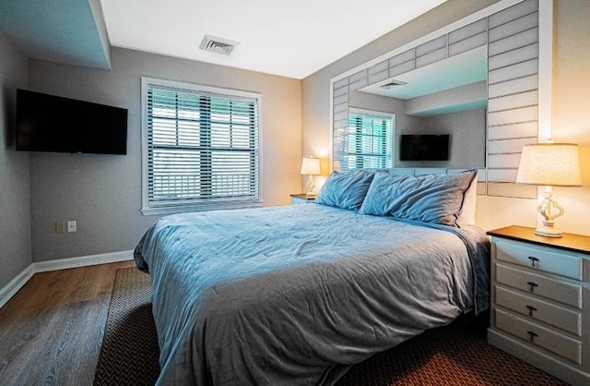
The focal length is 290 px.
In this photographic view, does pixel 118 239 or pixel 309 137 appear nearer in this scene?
pixel 118 239

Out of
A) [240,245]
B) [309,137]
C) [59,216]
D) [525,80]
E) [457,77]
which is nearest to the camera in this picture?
[240,245]

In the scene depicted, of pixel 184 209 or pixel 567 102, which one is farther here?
pixel 184 209

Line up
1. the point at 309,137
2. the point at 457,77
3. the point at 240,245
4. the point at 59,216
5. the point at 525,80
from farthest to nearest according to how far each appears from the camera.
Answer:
the point at 309,137
the point at 59,216
the point at 457,77
the point at 525,80
the point at 240,245

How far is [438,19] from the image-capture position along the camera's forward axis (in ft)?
8.44

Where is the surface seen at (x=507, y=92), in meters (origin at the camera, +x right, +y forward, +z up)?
(1.53, 2.11, 0.72)

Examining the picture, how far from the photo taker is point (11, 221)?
2613 millimetres

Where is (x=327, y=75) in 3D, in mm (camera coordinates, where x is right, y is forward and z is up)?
(445, 3988, 1600)

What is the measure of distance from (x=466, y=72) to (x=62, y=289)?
4036 mm

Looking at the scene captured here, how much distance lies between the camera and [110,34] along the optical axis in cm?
308

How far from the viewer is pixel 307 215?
2.56 m

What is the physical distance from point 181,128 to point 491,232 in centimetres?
352

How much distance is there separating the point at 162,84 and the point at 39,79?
119 centimetres

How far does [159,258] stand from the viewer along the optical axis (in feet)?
5.95

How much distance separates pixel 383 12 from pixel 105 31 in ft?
8.90

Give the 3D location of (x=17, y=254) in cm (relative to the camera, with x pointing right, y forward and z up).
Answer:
(-259, 274, -57)

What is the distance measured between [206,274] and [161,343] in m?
0.39

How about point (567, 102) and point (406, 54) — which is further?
point (406, 54)

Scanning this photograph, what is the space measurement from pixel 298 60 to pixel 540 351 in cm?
365

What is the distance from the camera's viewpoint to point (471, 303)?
182cm

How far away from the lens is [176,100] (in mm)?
3746

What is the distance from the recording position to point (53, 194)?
318 cm

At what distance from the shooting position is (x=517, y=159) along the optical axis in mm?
2074
